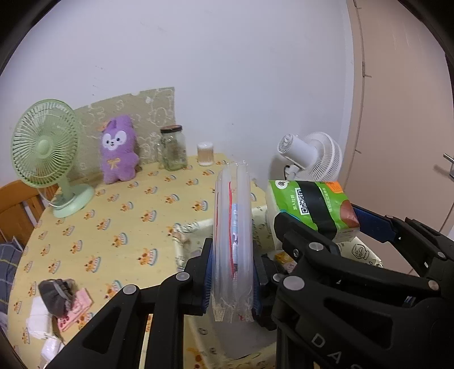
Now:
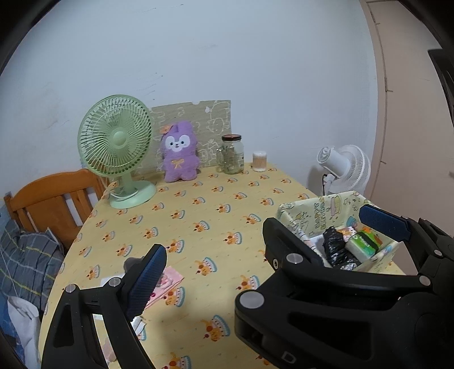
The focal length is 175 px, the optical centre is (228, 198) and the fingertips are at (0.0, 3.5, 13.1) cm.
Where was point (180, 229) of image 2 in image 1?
[100, 243]
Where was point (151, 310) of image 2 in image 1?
[69, 333]
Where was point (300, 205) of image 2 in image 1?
[208, 226]
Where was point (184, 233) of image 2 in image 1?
[102, 248]
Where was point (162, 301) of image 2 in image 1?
[76, 325]
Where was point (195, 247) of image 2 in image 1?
[108, 266]
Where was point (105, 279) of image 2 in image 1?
[37, 297]
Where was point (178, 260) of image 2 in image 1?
[91, 281]
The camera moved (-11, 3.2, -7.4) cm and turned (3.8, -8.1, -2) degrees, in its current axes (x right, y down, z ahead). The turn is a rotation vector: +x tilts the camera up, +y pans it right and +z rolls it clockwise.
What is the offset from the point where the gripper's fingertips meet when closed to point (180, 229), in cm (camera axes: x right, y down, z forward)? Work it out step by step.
Match in image 1: (100, 243)
Lens distortion: too large to triangulate
Depth ≈ 37.1 cm
Right of the camera ≈ -10.7 cm
Down from the camera ≈ 6.9 cm
From the fingertips = (right, down, depth) − fingertips = (-10.7, 6.9, 37.1) − (0.0, 3.5, 13.1) = (-10.7, 3.4, 24.0) cm
Would the fingertips close on that exact spot? no
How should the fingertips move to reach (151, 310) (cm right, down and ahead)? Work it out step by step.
Match in image 1: (69, 333)
Lens distortion: too large to triangulate
Depth ≈ 19.9 cm
Right of the camera ≈ -11.3 cm
Down from the camera ≈ 16.5 cm
From the fingertips = (right, down, depth) − fingertips = (-11.3, 16.5, 19.9) − (0.0, 3.5, 13.1) = (-11.3, 13.0, 6.8) cm
Would the fingertips close on that exact spot? no
